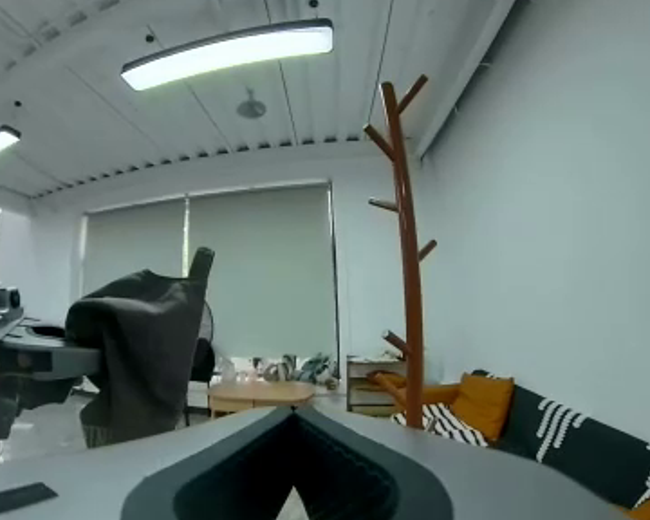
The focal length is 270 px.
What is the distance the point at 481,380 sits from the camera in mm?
1635

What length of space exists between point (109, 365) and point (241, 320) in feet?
9.094

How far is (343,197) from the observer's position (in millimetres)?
2822

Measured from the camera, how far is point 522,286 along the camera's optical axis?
1450 mm

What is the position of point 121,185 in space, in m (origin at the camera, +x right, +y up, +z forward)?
(-2.561, 0.979, 2.885)

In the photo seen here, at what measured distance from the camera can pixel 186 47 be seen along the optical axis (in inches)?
43.37

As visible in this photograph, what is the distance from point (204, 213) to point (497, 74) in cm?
302.7

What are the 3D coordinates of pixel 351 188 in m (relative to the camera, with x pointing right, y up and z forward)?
(0.280, 0.752, 2.830)

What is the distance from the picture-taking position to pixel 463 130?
2052mm

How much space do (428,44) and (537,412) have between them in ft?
7.747

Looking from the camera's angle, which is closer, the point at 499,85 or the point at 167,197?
the point at 499,85

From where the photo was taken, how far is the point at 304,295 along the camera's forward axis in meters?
2.810

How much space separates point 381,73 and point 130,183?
10.080 ft

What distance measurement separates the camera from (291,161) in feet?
9.386

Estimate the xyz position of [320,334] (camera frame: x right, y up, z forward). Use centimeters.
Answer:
(-4.2, -77.5, 275.0)

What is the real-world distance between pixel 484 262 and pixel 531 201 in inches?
24.69

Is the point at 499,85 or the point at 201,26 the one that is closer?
the point at 201,26

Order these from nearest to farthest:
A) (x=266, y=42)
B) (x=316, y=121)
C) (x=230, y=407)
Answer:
(x=266, y=42) < (x=230, y=407) < (x=316, y=121)

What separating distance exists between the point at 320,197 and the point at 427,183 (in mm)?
1157

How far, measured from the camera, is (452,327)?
235.5 centimetres

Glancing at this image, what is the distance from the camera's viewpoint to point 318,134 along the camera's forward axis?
2667 millimetres

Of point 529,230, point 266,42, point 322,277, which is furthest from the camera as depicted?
point 322,277

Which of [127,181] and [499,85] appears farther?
[127,181]
